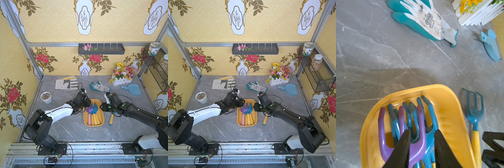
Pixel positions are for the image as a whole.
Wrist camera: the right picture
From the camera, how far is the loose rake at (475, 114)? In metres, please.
0.265 metres.
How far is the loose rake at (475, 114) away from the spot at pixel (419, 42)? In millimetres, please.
242 millimetres.
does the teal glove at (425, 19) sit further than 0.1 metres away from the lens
Yes.
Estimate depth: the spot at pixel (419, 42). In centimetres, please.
24.8 centimetres.
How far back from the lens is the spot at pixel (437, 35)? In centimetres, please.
26.9 centimetres.
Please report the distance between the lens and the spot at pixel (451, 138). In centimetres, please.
20.4 centimetres.
